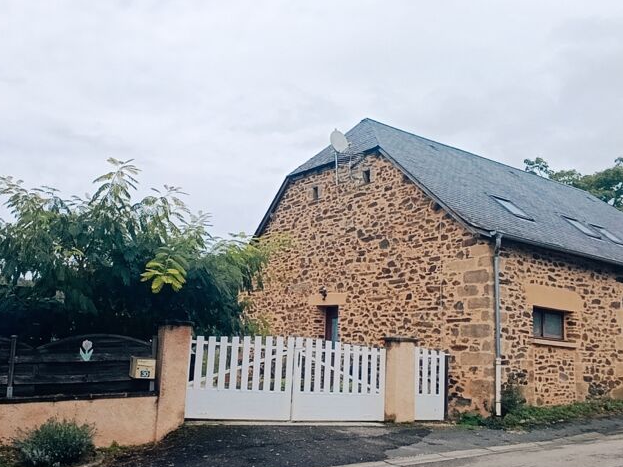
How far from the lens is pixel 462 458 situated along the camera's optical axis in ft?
26.6

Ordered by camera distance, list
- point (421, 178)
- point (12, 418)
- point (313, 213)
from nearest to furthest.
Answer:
1. point (12, 418)
2. point (421, 178)
3. point (313, 213)

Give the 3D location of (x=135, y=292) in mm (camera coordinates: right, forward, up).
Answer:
(-2585, 8576, -866)

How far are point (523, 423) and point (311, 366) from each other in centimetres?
417

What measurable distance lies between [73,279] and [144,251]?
104 cm

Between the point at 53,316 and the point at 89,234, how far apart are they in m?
1.57

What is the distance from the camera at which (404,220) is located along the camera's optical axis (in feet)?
45.5

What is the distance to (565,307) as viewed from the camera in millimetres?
13286

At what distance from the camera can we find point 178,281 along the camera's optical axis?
7.96 m

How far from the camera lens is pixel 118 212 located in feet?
26.1

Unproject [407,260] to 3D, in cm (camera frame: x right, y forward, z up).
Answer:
(207, 1366, -62)

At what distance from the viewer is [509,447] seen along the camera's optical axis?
29.7ft

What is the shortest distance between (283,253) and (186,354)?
872 centimetres

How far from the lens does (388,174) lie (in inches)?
574

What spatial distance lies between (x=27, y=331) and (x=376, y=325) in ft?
26.3

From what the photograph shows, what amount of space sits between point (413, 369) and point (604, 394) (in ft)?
18.9

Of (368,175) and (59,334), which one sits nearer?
(59,334)

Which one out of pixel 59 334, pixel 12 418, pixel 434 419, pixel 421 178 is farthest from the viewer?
pixel 421 178

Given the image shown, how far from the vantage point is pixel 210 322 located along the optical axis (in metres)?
9.53

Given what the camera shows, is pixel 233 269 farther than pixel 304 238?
No

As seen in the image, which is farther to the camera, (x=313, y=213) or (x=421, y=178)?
(x=313, y=213)

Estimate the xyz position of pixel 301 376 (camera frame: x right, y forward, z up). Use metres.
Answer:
(-0.18, 9.62, -2.30)

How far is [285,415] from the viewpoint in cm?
938
